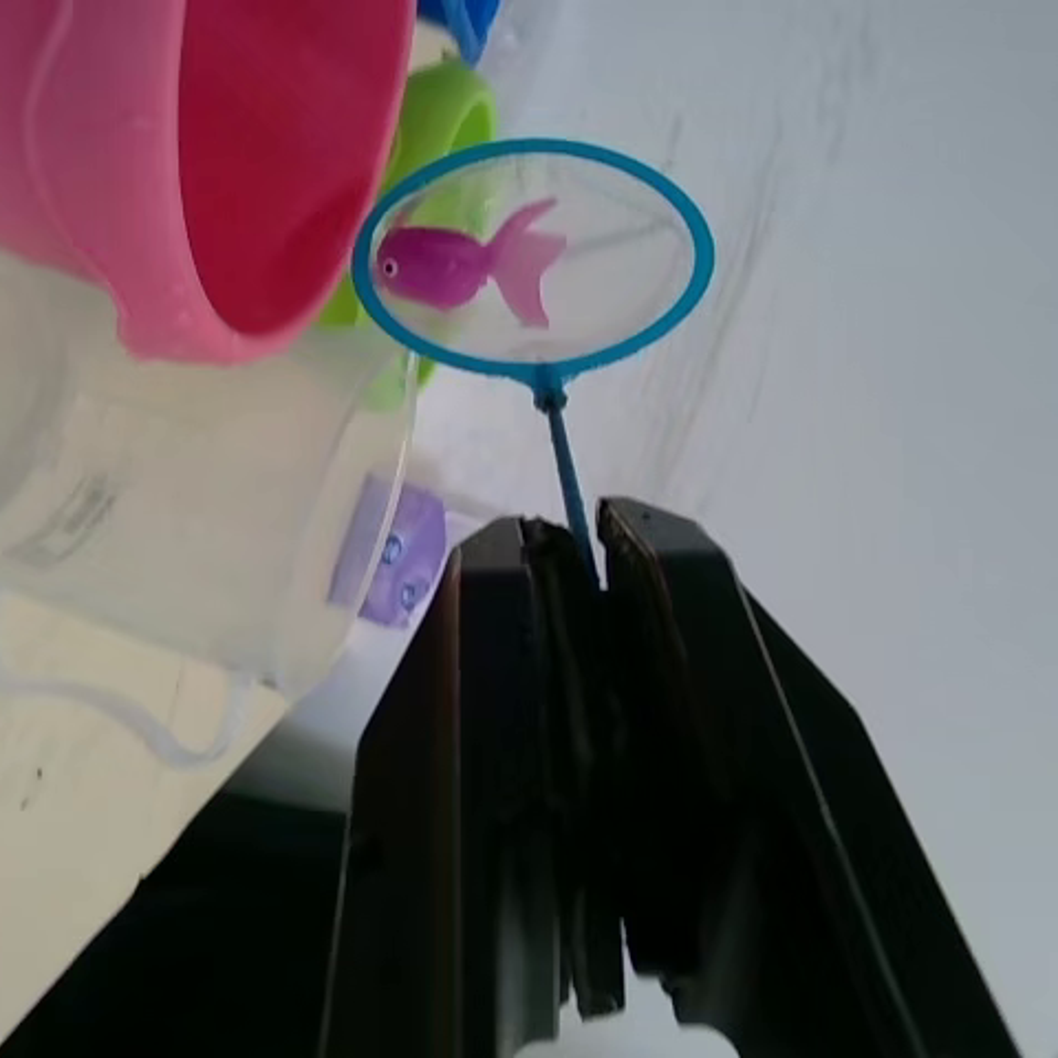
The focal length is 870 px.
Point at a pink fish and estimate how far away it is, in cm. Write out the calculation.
Location: (455, 263)
Edges: (388, 234), (551, 264)
Apparent size = √((551 - 388)² + (264 - 234)²) = 166 px
True size ≈ 3.5 cm
Depth = focal length × true size / apparent size = 870 × 3.5 / 166 = 18.3 cm
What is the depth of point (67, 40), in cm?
11.8
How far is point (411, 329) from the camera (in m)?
0.177
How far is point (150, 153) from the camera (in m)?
0.127
